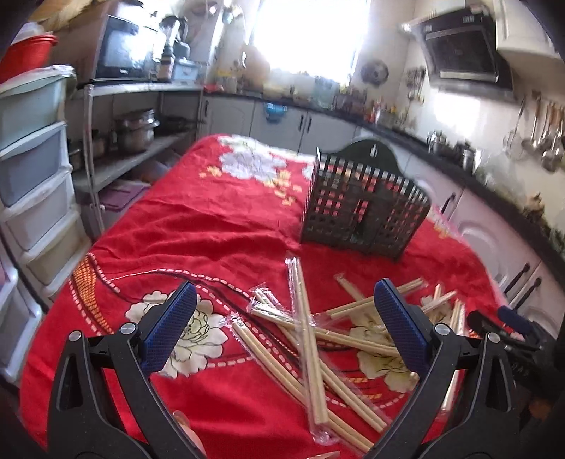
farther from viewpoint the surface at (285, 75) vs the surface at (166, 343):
The surface at (285, 75).
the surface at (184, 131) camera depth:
1.325 m.
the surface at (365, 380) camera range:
0.150 m.
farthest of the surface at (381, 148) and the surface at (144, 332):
The surface at (381, 148).
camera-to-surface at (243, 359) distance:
0.155 m.
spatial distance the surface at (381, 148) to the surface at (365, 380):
0.308 m.
